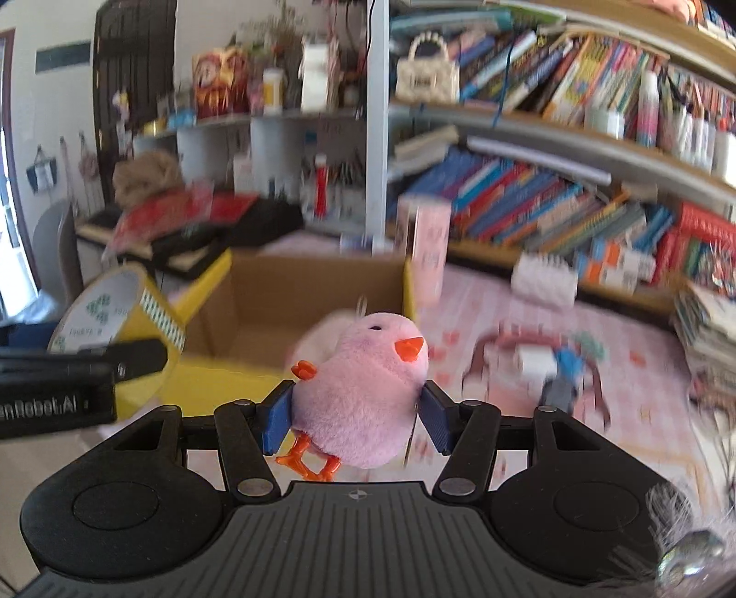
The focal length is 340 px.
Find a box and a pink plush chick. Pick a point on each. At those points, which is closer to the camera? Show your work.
Box: at (293, 294), depth ≈ 44.9 cm
Pink plush chick: at (357, 395), depth ≈ 11.7 cm
Compare the depths: 11.7 < 44.9
Closer to the camera: pink plush chick
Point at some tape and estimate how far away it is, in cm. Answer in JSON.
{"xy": [115, 308], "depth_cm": 18.5}
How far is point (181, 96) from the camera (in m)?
0.957
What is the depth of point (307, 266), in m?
0.428
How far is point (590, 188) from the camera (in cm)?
54.1
